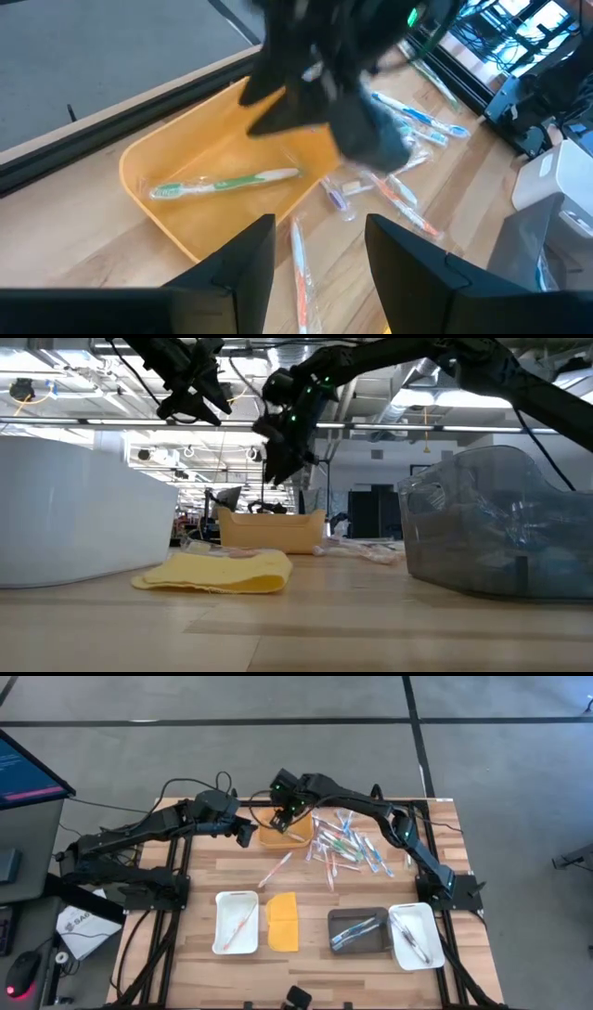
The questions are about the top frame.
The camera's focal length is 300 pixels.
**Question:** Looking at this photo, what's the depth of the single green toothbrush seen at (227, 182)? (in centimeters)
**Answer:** 34.7cm

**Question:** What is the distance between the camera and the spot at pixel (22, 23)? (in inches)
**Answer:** 53.2in

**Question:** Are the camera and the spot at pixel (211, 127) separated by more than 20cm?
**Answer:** yes

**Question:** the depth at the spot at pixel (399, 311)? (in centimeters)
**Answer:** 7.9cm

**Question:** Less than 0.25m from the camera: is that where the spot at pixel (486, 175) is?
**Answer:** no

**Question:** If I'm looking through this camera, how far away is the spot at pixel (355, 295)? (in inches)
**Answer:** 13.6in

